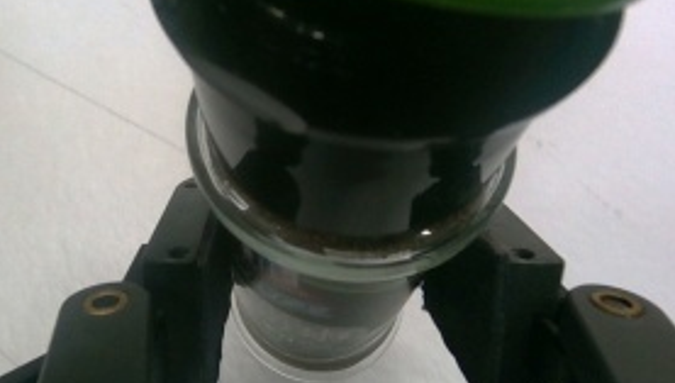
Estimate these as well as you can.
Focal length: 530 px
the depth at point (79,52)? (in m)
0.228
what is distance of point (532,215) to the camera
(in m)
0.187
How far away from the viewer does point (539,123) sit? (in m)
0.208
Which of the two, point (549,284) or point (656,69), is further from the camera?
point (656,69)
